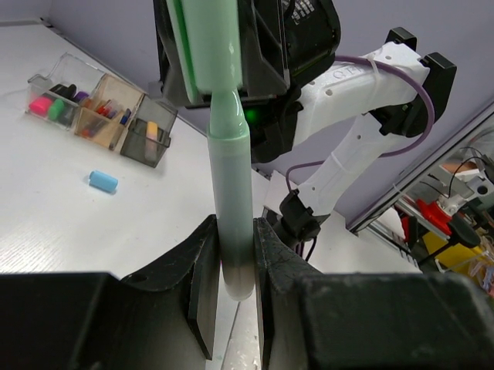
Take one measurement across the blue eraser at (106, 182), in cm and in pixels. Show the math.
Physical span ≈ 4.4 cm
Opposite edges: (90, 176), (116, 187)
Span in the image = √((116 - 90)² + (187 - 176)²) = 28 px
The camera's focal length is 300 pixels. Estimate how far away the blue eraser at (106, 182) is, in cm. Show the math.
Distance = focal length × physical span / span in the image = 300 × 4.4 / 28 = 47.1 cm
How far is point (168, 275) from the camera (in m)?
0.077
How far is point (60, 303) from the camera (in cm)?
3.2
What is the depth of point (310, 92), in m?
0.312
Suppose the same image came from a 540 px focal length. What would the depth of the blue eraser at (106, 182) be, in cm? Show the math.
Distance = focal length × physical span / span in the image = 540 × 4.4 / 28 = 84.9 cm
